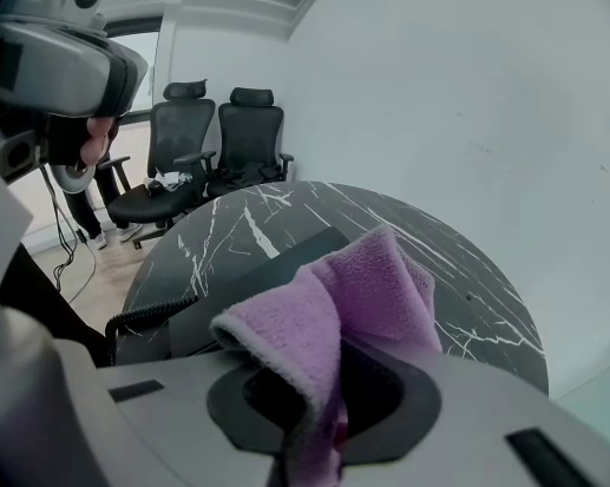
front-most of point [400, 307], point [183, 131]: point [400, 307]
point [346, 126] z-depth: 0.810 m
point [326, 89] depth from viewpoint: 0.857 m
z offset point [286, 217] from point [411, 316]: 0.286 m
